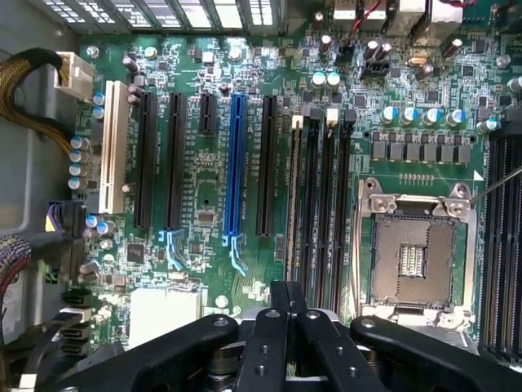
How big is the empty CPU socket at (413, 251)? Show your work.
Actual size ≈ 5.6 cm
Endpoints: (410, 305), (415, 217)
Apparent size = sqrt((415 - 410)^2 + (305 - 217)^2) = 88 px
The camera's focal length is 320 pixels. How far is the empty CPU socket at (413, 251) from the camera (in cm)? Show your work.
Distance from the camera = focal length * actual size / apparent size = 320 * 5.6 / 88 = 20.4 cm
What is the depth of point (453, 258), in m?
0.20
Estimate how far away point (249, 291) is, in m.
0.21
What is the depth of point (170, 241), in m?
0.20
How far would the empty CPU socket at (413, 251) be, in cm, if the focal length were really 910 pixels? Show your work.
Distance from the camera = focal length * actual size / apparent size = 910 * 5.6 / 88 = 57.9 cm
